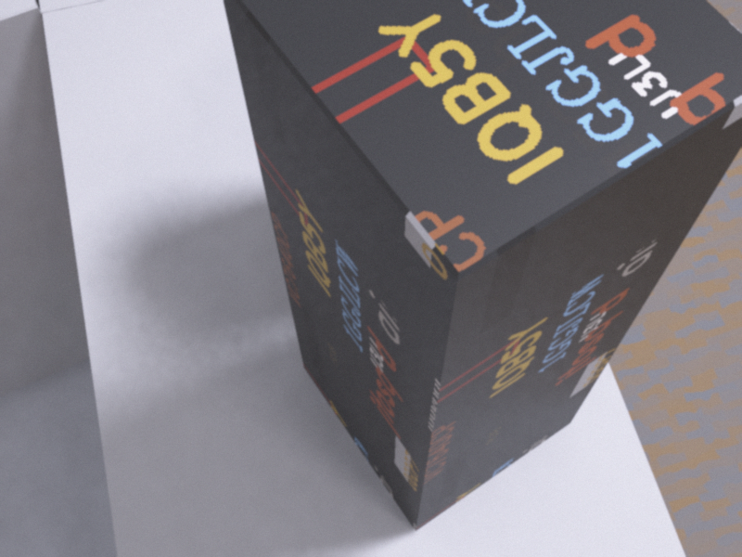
<question>What's the distance from my viewpoint to the surface at (13, 346)?</question>
<answer>65.5 centimeters</answer>
<question>How far from the camera would you say the surface at (30, 380) is?</question>
<answer>70.7 centimeters</answer>
<question>Of the surface at (611, 58) and the surface at (170, 213), which has the smaller depth?</question>
<answer>the surface at (611, 58)</answer>
<question>The surface at (703, 91) and the surface at (160, 500): which one is nearer to the camera?</question>
<answer>the surface at (703, 91)</answer>
<question>Please compute the straight-line distance between the surface at (13, 346) and the surface at (170, 213).</question>
<answer>34.2 centimeters</answer>
